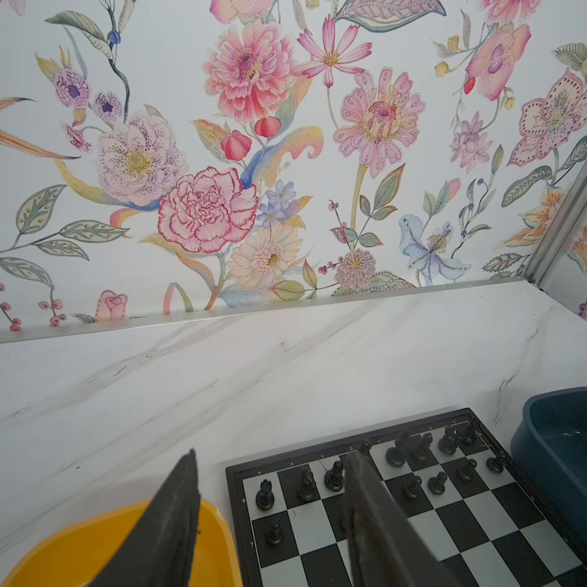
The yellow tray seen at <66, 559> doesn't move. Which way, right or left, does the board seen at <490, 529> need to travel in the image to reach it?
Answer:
left
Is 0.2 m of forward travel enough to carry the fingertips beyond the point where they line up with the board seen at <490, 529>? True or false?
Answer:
true
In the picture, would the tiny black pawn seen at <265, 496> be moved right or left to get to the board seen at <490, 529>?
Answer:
right
